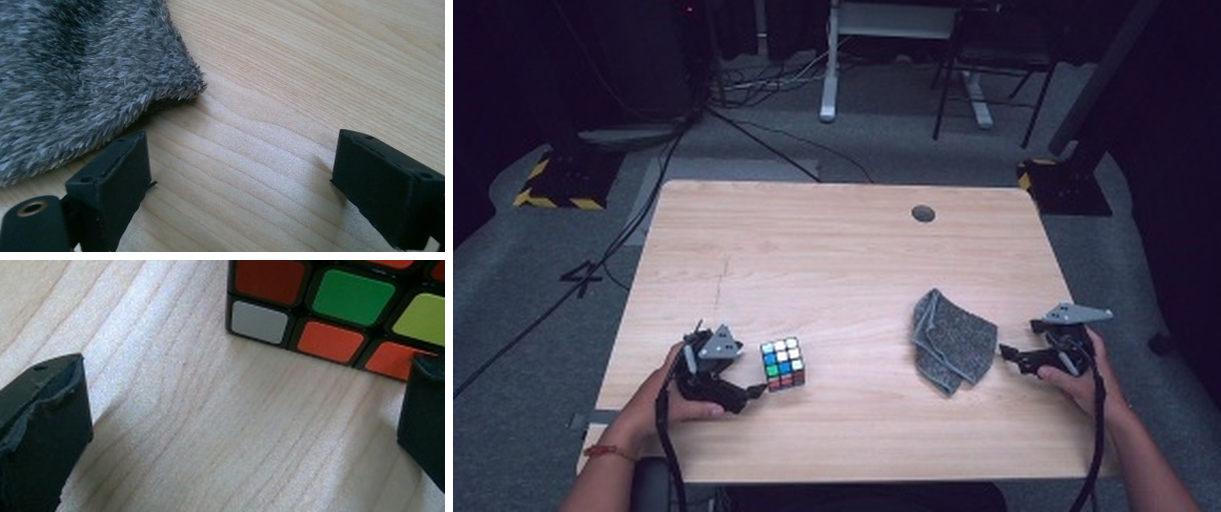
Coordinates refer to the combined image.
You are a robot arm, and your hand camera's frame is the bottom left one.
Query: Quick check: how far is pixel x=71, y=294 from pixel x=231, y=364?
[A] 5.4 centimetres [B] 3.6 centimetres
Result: [A]
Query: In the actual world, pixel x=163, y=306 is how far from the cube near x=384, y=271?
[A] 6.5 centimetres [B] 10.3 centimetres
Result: [A]
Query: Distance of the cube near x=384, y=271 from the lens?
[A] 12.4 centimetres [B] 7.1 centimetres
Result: [B]
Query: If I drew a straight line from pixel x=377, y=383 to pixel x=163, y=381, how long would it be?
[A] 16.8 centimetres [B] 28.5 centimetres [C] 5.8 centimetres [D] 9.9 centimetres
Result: [C]
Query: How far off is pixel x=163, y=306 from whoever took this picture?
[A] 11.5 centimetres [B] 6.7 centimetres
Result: [A]
